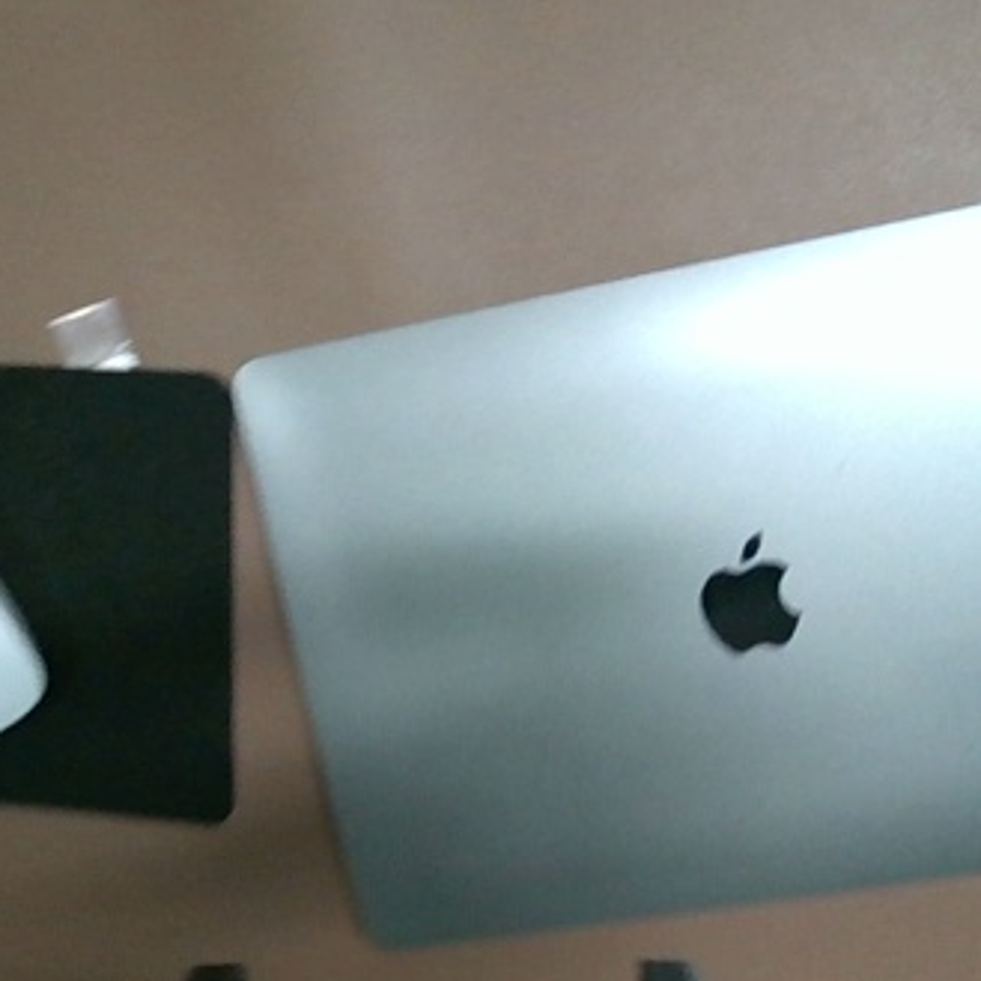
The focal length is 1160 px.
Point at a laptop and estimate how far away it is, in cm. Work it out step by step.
Pixel: (788, 571)
Endpoints: (709, 264), (839, 889)
Apparent size = sqrt((839 - 709)^2 + (889 - 264)^2) = 638 px
True size ≈ 21.0 cm
Depth = focal length * true size / apparent size = 1160 * 21.0 / 638 = 38.2 cm
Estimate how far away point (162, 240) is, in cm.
38.5
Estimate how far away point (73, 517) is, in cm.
40.4
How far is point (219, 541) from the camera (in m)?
0.399
